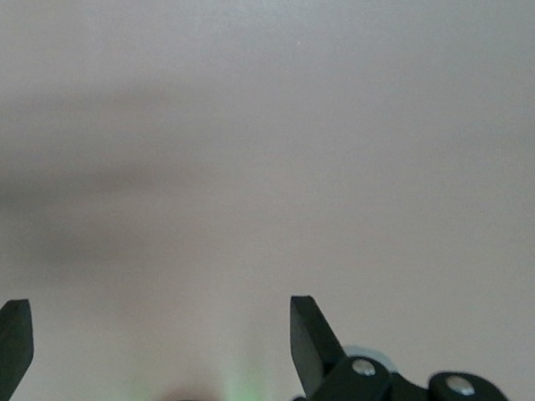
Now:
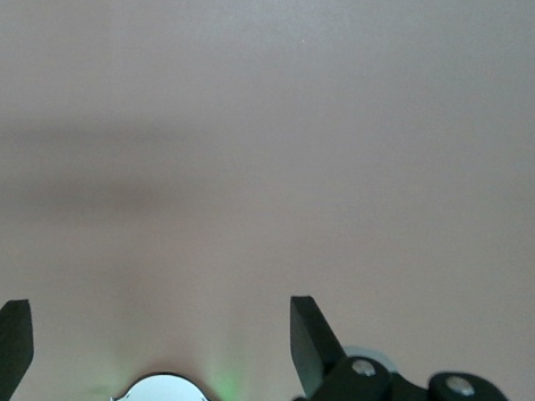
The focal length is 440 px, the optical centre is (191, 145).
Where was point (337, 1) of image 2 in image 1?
out of view
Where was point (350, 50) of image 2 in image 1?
[351, 47]
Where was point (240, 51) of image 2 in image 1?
[230, 60]
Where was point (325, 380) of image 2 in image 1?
on the gripper
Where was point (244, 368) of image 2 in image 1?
[265, 388]
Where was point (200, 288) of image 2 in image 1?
[210, 312]
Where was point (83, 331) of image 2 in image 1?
[92, 367]
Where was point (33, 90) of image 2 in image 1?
[7, 123]
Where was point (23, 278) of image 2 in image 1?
hidden
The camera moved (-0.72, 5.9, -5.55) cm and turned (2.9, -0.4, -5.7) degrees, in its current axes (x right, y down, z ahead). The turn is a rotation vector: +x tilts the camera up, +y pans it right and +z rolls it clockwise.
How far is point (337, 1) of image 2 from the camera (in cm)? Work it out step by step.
In image 1: out of view, so can't triangulate
Depth: about 60.6 cm
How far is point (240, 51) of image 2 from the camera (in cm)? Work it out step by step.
In image 1: (230, 60)
Lens distortion: small
With the camera's turn undone = (230, 60) rotated by (-2.9, 0.4, 5.7) degrees = (240, 87)
Disparity in y = 87 - 51 = 36 px
Pixels from centre = 87 - 145 = -58 px
Depth = (focal length * move down - pixels from centre * move ahead) / disparity = (440 * 5.9 - (-58) * (-5.55)) / 36 = (2596 - 321.9) / 36 = 2274.1 / 36 = 63.2 cm
